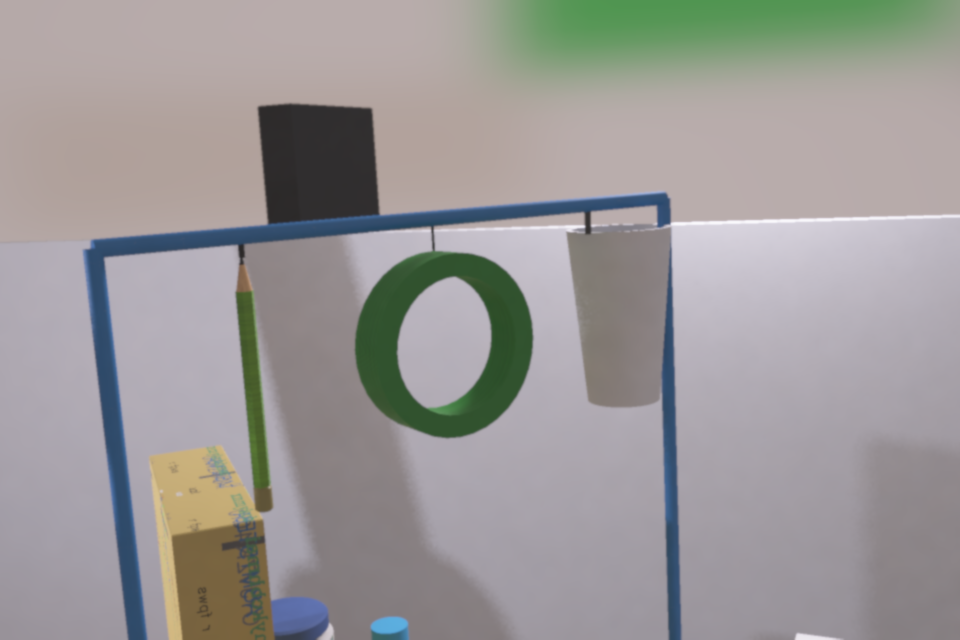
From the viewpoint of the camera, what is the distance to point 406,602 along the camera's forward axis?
4.200 feet

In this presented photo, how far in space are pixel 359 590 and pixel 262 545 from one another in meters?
0.717

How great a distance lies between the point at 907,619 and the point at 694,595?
8.68 inches

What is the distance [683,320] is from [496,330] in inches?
21.49

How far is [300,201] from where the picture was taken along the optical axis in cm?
353.4

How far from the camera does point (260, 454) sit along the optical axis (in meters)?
0.513

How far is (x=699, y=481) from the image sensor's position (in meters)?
1.110

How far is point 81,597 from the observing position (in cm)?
149.4

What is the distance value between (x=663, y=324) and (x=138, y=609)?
34.9 centimetres

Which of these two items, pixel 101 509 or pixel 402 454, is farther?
pixel 101 509

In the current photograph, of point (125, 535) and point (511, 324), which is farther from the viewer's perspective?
point (511, 324)

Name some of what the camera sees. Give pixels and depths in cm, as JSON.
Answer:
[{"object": "pencil", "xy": [253, 391], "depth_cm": 50.7}]

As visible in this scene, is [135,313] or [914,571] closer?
[914,571]

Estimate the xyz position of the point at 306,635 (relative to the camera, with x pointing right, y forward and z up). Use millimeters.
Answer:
(-141, 818, -256)

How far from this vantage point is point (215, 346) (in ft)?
4.352

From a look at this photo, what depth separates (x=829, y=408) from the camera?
1.045 m

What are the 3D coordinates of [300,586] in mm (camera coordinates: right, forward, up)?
(-238, 1339, -354)

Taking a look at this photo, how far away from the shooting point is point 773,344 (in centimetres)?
105.5
